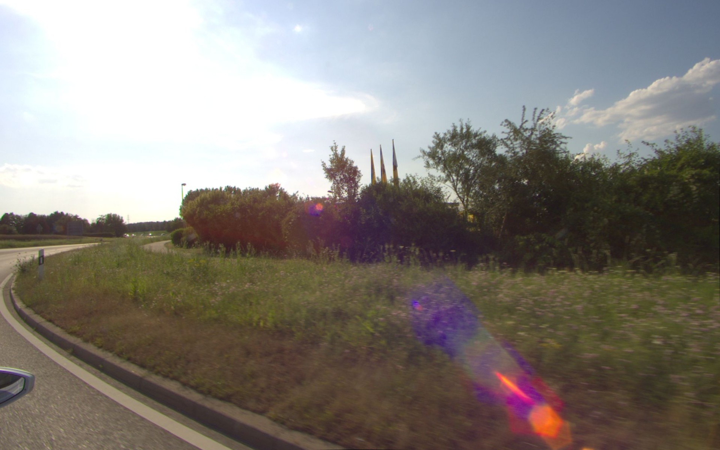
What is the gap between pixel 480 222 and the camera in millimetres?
13972

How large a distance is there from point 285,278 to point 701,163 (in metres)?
12.2

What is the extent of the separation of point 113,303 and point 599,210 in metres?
11.9

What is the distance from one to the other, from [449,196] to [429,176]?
2.91 meters

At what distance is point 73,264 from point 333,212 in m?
9.54

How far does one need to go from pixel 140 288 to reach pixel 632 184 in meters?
13.8

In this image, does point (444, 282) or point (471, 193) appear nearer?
point (444, 282)

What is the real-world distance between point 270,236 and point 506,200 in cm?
1327

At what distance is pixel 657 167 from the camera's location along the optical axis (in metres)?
12.0

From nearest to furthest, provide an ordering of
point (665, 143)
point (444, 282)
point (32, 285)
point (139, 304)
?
point (444, 282) < point (139, 304) < point (32, 285) < point (665, 143)

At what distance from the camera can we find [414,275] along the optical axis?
7.18 meters

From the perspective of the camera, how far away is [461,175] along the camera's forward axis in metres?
14.4

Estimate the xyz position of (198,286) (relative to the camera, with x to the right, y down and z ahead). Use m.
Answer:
(-3.42, 1.11, 7.78)

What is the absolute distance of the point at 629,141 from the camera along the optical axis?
1258 cm

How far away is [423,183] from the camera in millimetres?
14932

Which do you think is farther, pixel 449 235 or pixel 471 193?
pixel 471 193

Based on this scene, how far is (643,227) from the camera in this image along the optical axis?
10445 mm

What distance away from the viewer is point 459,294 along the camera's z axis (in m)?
5.54

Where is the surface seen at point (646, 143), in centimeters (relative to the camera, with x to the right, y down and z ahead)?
(966, -286, 1243)

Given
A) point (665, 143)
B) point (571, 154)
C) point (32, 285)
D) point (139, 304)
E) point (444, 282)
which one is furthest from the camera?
point (571, 154)

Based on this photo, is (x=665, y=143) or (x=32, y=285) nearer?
(x=32, y=285)

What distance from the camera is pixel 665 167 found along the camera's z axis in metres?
11.7

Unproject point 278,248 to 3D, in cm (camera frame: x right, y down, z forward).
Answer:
(-437, 86, 1951)
